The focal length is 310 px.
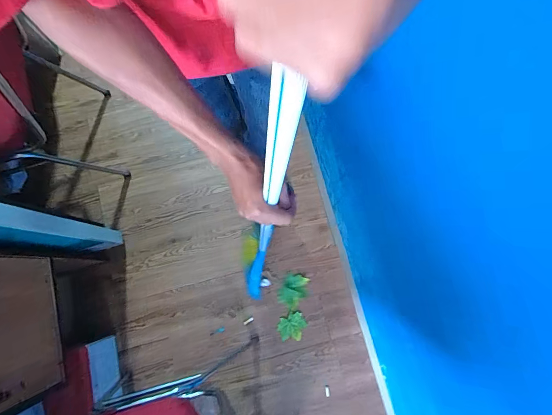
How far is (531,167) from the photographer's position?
1.436 feet

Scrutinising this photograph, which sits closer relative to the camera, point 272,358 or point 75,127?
point 272,358

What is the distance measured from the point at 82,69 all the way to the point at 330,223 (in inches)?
50.63

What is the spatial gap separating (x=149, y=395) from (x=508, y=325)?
2.896ft

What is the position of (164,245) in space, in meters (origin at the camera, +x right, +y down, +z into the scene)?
(-0.461, 0.157, 1.261)

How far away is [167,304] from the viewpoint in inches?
48.03

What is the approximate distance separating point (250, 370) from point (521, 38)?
1187mm

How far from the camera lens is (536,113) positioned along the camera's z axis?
41.5 centimetres

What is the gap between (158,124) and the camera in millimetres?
1340

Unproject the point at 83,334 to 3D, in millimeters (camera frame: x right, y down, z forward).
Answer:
(-747, 490, 1184)

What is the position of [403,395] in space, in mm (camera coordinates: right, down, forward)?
(373, 549, 895)

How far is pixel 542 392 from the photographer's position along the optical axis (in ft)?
1.522

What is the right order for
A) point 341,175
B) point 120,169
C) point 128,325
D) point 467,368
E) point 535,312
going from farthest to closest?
point 120,169
point 128,325
point 341,175
point 467,368
point 535,312

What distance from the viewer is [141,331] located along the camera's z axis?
1.191 meters

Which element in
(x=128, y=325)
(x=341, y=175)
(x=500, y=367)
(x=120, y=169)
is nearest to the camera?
(x=500, y=367)

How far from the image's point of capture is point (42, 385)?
78.3 centimetres

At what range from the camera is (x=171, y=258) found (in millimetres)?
1254

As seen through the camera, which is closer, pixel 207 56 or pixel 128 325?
pixel 207 56

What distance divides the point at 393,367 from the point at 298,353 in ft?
1.191

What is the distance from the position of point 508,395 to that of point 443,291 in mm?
189

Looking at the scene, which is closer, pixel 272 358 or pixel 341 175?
pixel 341 175

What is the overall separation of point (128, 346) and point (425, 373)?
103.8 centimetres

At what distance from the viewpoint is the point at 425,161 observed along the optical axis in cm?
63.8
